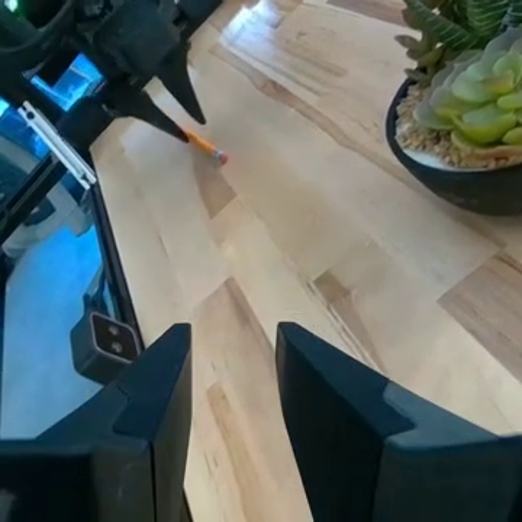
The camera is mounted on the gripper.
Question: Along the approach direction, how far must the gripper still advance to reach the plant at [519, 92] in metres? Return JSON.
Answer: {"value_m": 0.095}

Question: How far does the plant at [519, 92] sit to either side of the jaws in metres? Return JSON. Positive means left.
Answer: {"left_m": -0.114}

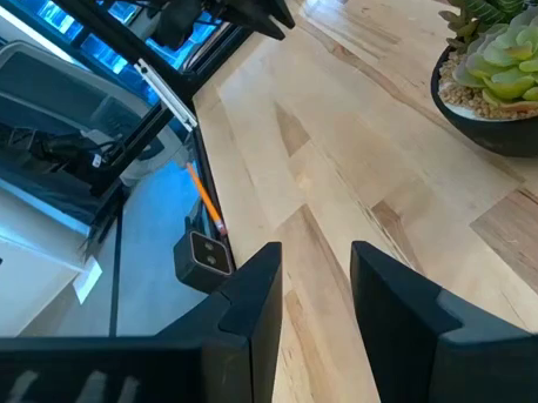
Question: Along the approach direction, how far must the gripper still advance to reach the plant at [531, 62] in metres? Return JSON.
Answer: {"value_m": 0.094}

Question: How far does the plant at [531, 62] sit to either side of the jaws in metres? Return JSON. Use signs: + is left.
Answer: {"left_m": -0.107}

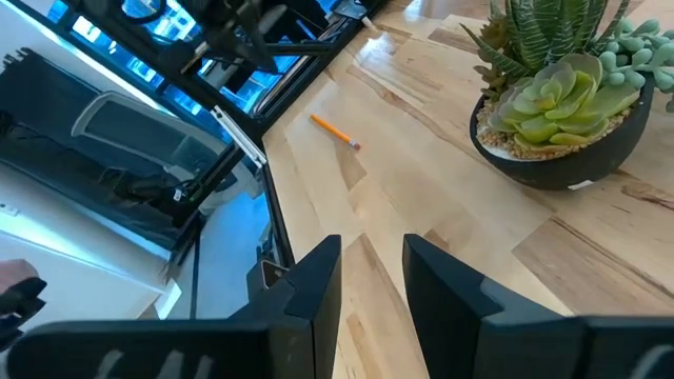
Question: Along the approach direction, how far must the gripper still advance to reach the plant at [555, 110] in metres? Return JSON.
Answer: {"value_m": 0.095}

Question: How far does the plant at [555, 110] sit to either side of the jaws in metres? Return JSON. Count left as positive.
Answer: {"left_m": -0.106}

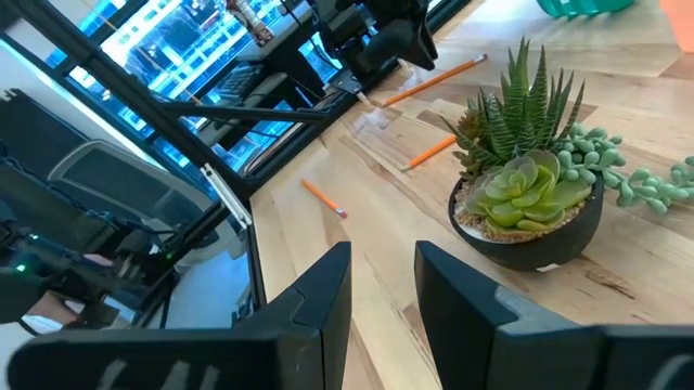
Question: Along the approach direction, how far must the gripper still advance to reach the plant at [522, 198] in metres? Return JSON.
Answer: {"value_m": 0.106}

Question: How far does the plant at [522, 198] sit to either side of the jaws in metres? Return JSON. Positive means left.
Answer: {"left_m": -0.093}

